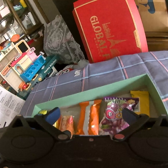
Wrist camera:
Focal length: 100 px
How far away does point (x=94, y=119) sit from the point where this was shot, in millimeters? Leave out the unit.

224

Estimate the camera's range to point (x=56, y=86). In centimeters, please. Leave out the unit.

44.4

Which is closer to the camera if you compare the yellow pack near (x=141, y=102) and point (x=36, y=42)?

yellow pack near (x=141, y=102)

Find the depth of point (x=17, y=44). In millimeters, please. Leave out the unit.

728

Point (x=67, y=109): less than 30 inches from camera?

Yes.

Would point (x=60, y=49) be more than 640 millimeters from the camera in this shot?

Yes.

